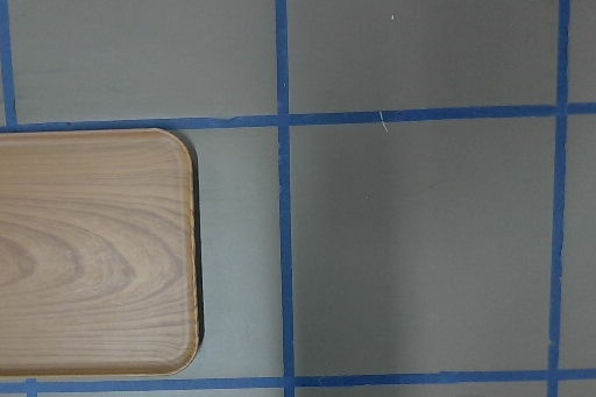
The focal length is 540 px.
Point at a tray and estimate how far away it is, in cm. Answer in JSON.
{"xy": [34, 254], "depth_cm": 49.6}
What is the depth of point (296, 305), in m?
0.496
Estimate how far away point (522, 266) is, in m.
0.486
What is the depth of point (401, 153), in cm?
47.9
